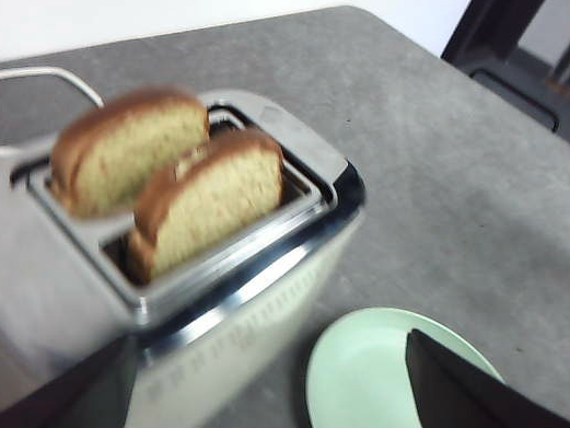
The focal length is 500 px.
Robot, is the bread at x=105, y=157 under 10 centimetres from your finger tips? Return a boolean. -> false
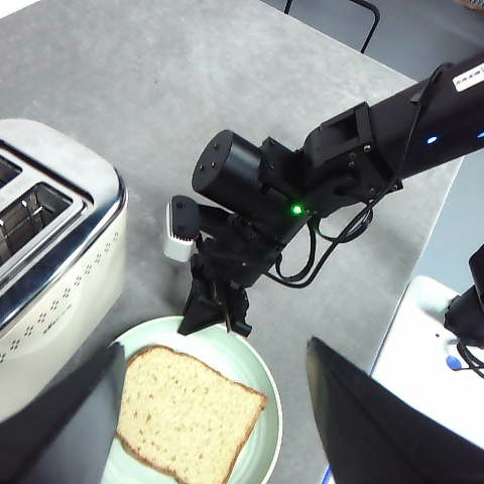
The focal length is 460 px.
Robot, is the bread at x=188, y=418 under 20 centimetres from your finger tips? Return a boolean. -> false
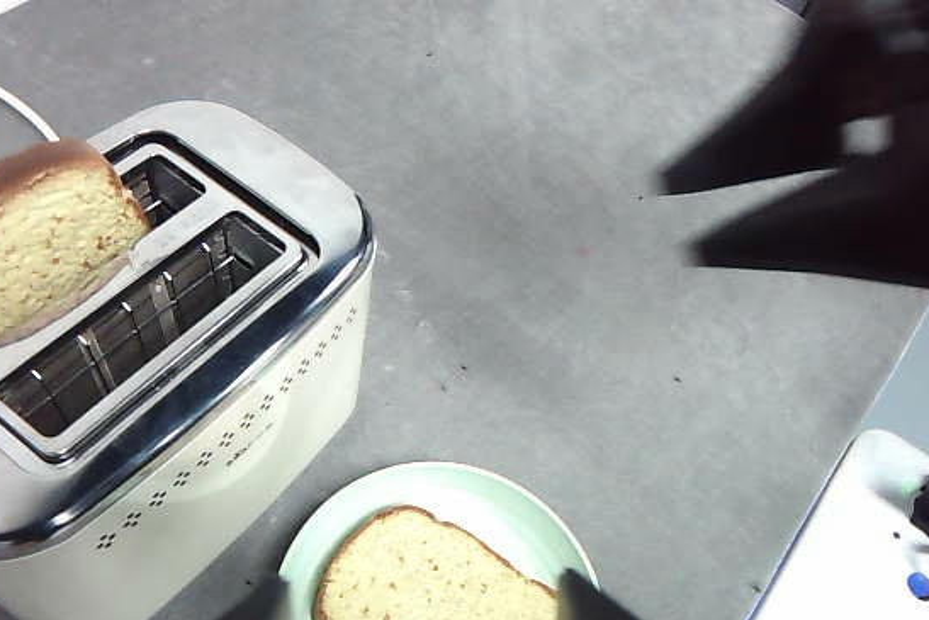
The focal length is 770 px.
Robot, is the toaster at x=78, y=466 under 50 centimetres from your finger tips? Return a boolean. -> true
